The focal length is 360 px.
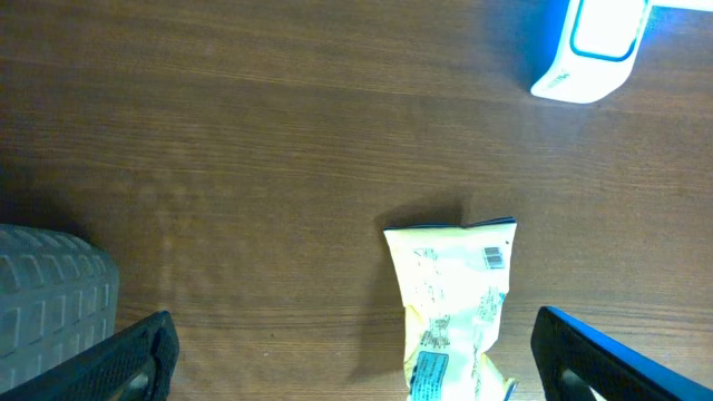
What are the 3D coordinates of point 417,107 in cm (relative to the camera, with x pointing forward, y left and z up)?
(42.3, -6.9, 11.0)

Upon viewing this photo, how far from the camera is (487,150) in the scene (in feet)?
1.406

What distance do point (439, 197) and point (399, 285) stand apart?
0.110 m

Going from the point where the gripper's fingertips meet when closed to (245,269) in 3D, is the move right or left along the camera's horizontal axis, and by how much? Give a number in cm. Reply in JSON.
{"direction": "left", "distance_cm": 11.9}

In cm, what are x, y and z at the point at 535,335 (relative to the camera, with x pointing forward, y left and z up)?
(9.5, -4.7, -3.6)

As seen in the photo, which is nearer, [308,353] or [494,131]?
[308,353]

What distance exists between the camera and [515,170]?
43.0 centimetres

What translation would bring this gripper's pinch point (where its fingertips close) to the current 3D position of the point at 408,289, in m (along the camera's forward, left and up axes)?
(0.280, -0.053, -0.057)

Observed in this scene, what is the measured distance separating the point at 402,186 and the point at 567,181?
0.206 m

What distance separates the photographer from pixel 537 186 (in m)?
0.432

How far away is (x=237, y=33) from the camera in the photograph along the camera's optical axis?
40.6cm

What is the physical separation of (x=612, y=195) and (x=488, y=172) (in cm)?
16.3

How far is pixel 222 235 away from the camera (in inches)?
15.19

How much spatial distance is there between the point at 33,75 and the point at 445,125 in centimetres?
44.9

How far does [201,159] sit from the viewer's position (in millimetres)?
390

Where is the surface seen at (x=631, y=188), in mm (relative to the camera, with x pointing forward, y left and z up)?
(446, -340, 16)

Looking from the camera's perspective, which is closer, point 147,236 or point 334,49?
point 147,236

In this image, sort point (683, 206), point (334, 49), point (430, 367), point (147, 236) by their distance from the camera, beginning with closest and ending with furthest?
point (430, 367) < point (147, 236) < point (334, 49) < point (683, 206)

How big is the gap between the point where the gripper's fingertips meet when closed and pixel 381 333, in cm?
32.2

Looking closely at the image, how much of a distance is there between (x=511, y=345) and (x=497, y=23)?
0.386 metres

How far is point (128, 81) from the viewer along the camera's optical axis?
1.274 ft

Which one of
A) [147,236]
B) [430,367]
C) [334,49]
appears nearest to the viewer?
[430,367]

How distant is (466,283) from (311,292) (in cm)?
16.2

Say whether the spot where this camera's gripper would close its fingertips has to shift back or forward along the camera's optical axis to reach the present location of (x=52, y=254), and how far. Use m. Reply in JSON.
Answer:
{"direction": "forward", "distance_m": 0.180}

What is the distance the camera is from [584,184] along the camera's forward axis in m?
0.439

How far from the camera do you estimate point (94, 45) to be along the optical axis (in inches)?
15.26

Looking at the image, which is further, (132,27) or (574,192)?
(574,192)
